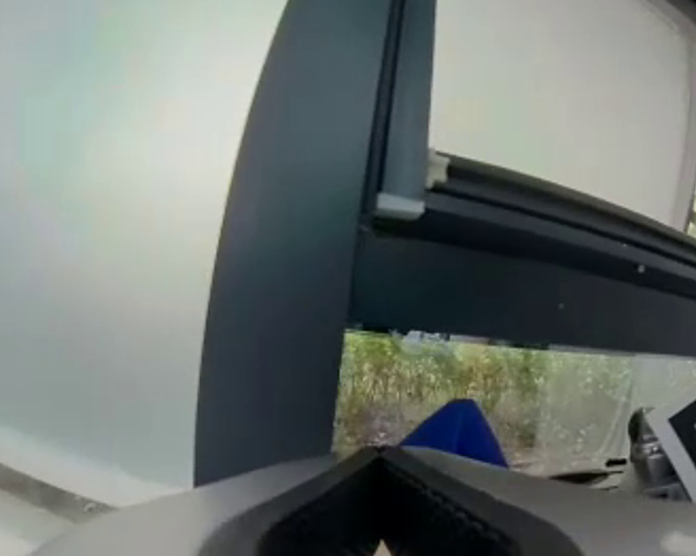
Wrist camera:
Length of the straight line joining the spot at pixel (272, 482) and the spot at pixel (346, 90)?
Options: 20.9 cm | 31.5 cm
-> 20.9 cm
Length of the straight line joining the spot at pixel (444, 274) and the spot at pixel (293, 85)?
Options: 16.2 cm | 4.3 cm | 8.4 cm
-> 16.2 cm
Length of the straight line joining the spot at pixel (397, 550) and the spot at pixel (571, 39)?
Options: 23.0 cm | 43.3 cm | 81.5 cm
-> 81.5 cm
Please verify whether the lens is less than 30 cm from the spot at pixel (293, 85).
Options: No | Yes
-> Yes
Give me the range from the camera to the spot at pixel (397, 550).
Options: 9.2 cm | 1.0 cm | 2.1 cm | 4.4 cm
-> 9.2 cm
Would you say the spot at pixel (368, 168) lies more than 8.8 cm from where the camera is?
Options: No | Yes
-> Yes
